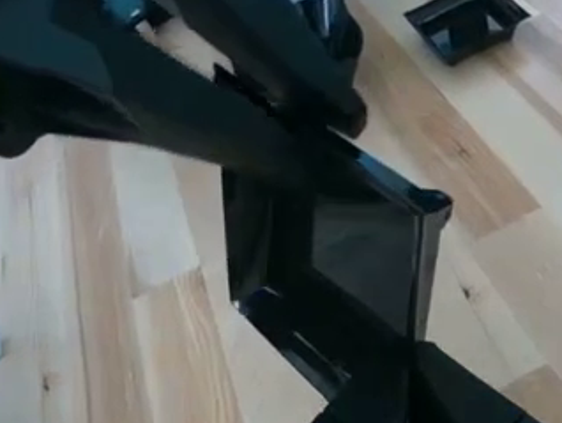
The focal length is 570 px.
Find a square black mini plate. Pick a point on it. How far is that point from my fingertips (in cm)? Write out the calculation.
Where the fingertips would meet: at (408, 371), depth ≈ 11.0 cm
Square black mini plate: at (467, 20), depth ≈ 38.1 cm
Forward = object depth - fingertip depth = 38.1 - 11.0 = 27.1 cm
Right of the fingertips ≈ 6.5 cm
Down from the fingertips ≈ -18.7 cm
Straight-line distance = √(forward² + right² + down²) = √(27.1² + 6.5² + (-18.7)²) = 33.6 cm
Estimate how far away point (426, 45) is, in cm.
39.1
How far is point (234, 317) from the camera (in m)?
0.305
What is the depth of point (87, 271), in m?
0.356
